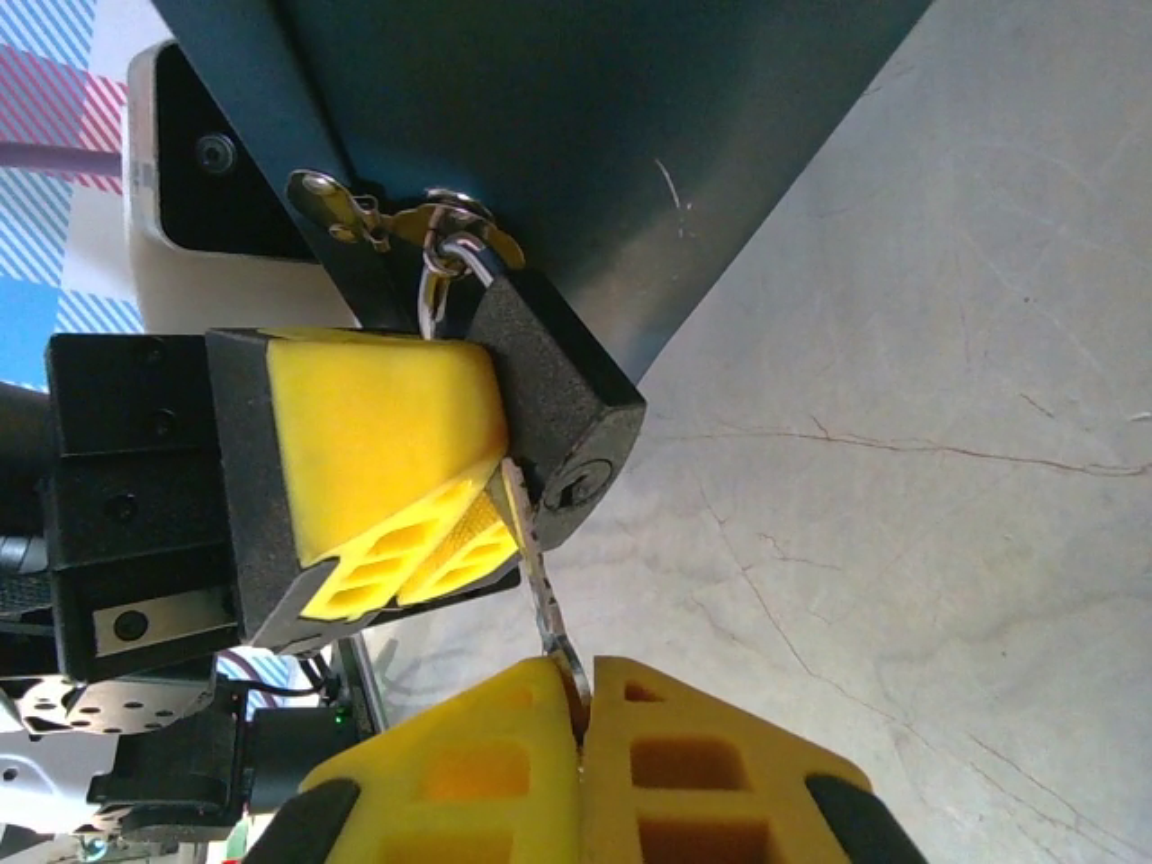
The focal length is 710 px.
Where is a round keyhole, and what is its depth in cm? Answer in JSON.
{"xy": [578, 485], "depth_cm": 9.9}
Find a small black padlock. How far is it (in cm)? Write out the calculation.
Position in the image: (548, 389)
Opposite edges: (520, 270), (601, 497)
Apparent size = √((601 - 520)² + (497 - 270)²) = 241 px
Physical size ≈ 3.4 cm
Distance = focal length · physical size / apparent size = 710 · 3.4 / 241 = 10.0 cm
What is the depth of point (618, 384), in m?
0.090
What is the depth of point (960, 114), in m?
0.139
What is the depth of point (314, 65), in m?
0.086
